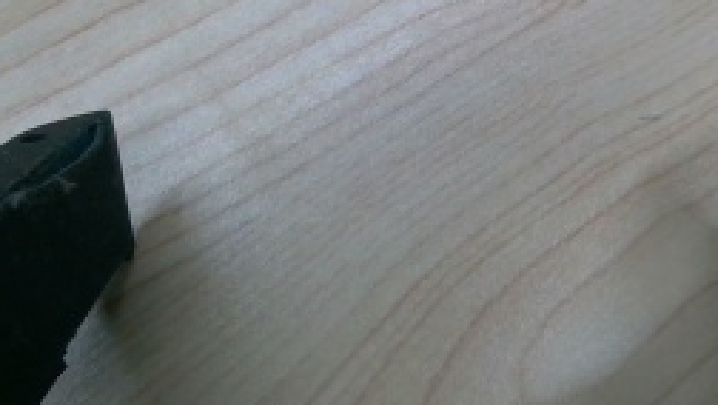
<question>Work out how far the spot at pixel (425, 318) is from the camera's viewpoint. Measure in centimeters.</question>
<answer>9.4 cm.</answer>
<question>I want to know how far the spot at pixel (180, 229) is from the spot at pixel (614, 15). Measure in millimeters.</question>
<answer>84 mm.</answer>
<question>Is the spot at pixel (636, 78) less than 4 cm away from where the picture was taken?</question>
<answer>No.</answer>
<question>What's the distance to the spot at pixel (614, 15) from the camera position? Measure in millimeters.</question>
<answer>107 mm.</answer>
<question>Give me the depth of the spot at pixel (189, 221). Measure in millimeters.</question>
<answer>99 mm.</answer>
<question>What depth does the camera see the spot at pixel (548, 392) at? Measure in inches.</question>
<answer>3.5 in.</answer>
